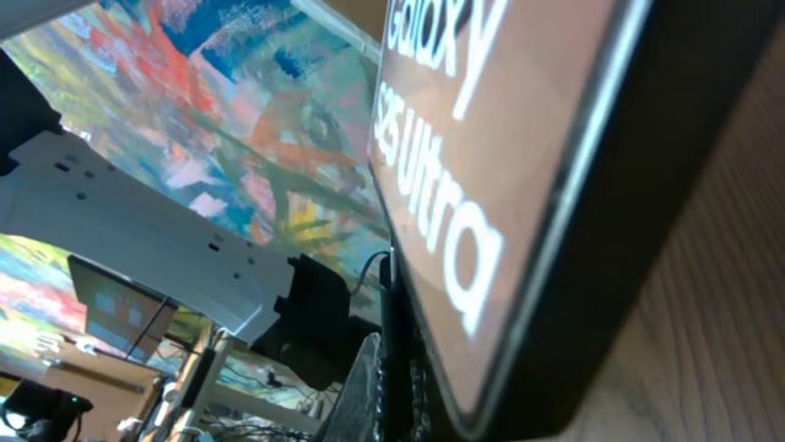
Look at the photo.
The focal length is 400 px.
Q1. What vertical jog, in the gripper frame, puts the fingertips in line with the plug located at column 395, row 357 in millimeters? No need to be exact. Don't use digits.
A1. up thirteen millimetres

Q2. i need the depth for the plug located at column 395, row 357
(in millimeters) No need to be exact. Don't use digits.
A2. seventy-nine millimetres

